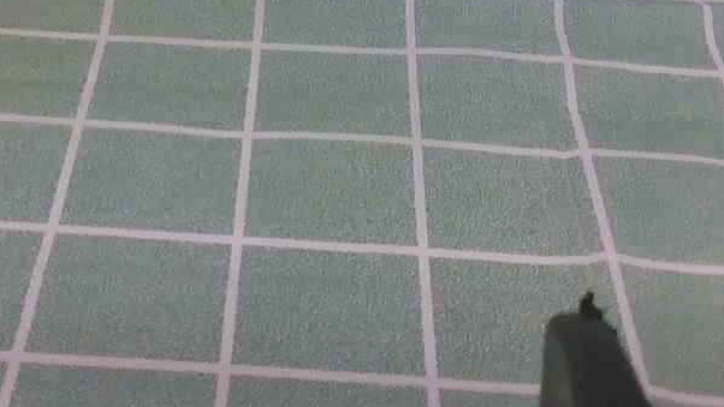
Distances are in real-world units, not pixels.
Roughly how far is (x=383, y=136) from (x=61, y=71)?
0.105 meters

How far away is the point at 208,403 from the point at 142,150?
0.291 feet

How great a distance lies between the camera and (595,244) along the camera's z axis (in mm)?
269

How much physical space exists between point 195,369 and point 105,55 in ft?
0.417

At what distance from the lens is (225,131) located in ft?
0.999

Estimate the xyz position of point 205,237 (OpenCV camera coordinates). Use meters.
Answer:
(-0.040, 0.009, 0.276)

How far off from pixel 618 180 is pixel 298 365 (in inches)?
3.81

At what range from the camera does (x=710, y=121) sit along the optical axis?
29.7 cm

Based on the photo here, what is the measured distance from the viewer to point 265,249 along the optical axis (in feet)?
0.895

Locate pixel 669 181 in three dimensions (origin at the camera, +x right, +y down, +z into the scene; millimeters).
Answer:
(77, -6, 282)

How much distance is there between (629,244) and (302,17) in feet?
0.426

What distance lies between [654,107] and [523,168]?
0.043 m

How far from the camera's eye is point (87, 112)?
313 millimetres

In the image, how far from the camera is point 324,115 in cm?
30.6

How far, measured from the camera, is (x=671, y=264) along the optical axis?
0.860 ft

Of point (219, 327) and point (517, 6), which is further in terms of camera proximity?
point (517, 6)

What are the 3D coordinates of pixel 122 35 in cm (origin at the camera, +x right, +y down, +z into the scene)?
(-7.6, -5.4, 34.1)

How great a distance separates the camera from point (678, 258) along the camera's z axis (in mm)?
264

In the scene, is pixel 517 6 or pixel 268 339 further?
pixel 517 6

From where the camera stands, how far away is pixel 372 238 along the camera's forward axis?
27.4 cm
